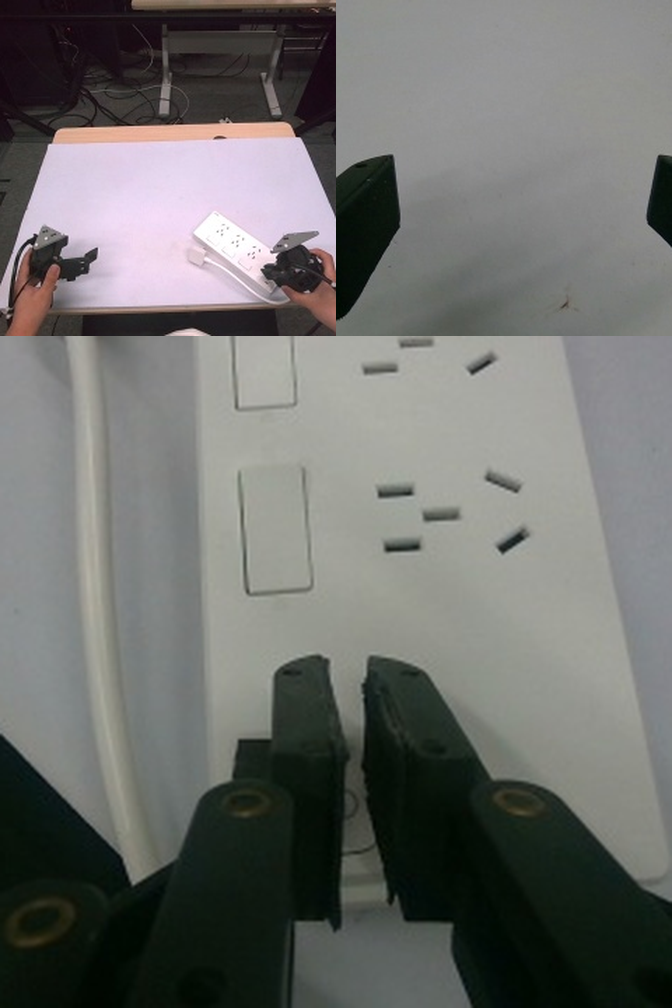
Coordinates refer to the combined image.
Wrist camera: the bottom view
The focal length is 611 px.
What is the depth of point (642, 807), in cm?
11.5
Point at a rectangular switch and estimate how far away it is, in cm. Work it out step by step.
Position in the image: (276, 530)
Opposite edges: (242, 532), (306, 528)
Size in the image = sqrt((306 - 242)^2 + (532 - 528)^2) = 64 px
True size: about 1.4 cm
Distance from the camera = focal length * true size / size in the image = 611 * 1.4 / 64 = 13.4 cm
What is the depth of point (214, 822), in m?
0.07
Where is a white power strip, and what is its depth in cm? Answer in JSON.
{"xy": [415, 547], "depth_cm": 12.9}
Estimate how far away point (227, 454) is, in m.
0.14
